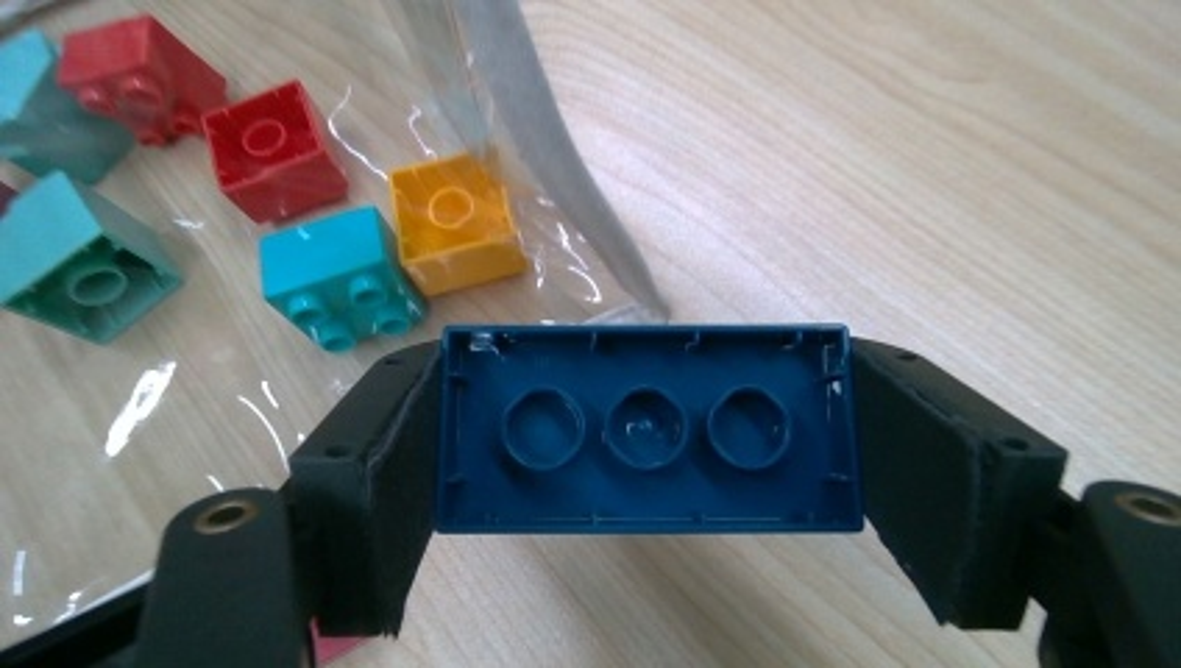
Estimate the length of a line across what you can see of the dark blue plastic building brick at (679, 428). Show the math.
Real size ≈ 6.0 cm
Opposite edges: (444, 428), (850, 428)
Size in pixels = 850 - 444 = 406 px
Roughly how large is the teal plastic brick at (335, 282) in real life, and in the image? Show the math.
Real size ≈ 3.3 cm
Opposite edges: (270, 304), (397, 263)
Size in pixels = √((397 - 270)² + (304 - 263)²) = 133 px
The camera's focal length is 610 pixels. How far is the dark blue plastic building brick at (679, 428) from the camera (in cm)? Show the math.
Depth = focal length · real size / size in pixels = 610 · 6.0 / 406 = 9.0 cm
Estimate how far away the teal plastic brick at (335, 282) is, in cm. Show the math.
Depth = focal length · real size / size in pixels = 610 · 3.3 / 133 = 15.1 cm
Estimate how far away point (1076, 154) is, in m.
0.179
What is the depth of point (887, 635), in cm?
14.0
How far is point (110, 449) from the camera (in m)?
0.173
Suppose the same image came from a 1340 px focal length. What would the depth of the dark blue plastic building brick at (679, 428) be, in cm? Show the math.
Depth = focal length · real size / size in pixels = 1340 · 6.0 / 406 = 19.8 cm
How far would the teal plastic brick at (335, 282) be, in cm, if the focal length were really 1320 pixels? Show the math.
Depth = focal length · real size / size in pixels = 1320 · 3.3 / 133 = 32.8 cm
